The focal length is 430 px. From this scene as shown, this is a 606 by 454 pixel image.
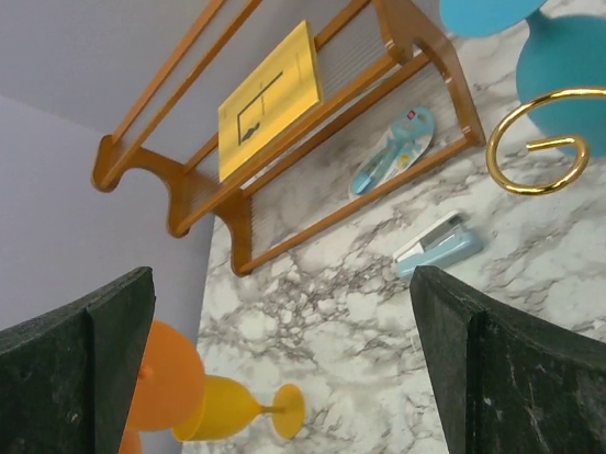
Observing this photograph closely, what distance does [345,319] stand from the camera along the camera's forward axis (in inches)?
23.69

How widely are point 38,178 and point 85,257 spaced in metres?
0.171

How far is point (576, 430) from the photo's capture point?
64 mm

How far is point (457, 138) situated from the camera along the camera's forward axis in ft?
1.781

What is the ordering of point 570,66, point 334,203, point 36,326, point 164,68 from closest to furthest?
point 36,326
point 570,66
point 164,68
point 334,203

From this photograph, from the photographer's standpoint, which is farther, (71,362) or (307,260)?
(307,260)

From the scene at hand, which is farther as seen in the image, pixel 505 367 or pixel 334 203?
pixel 334 203

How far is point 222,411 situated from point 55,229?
50.8 cm

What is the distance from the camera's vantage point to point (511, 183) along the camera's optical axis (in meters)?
0.190

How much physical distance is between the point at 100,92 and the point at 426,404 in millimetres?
742

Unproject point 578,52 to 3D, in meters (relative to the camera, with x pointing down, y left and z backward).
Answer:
(-0.106, -0.167, -0.257)

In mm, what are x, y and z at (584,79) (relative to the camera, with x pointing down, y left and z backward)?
(-91, -174, -263)

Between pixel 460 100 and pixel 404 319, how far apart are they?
273mm

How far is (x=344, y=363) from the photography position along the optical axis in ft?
1.904

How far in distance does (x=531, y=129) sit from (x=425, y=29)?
0.179m

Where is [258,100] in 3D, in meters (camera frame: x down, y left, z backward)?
(-0.181, 0.064, -0.616)

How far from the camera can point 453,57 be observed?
0.570m

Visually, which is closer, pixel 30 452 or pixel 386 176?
pixel 30 452

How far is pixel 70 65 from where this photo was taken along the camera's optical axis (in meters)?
0.726

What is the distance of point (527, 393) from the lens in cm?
7.6

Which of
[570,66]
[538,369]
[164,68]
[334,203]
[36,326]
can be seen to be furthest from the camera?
[334,203]

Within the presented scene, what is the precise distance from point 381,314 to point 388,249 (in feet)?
0.283

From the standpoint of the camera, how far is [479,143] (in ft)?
1.645
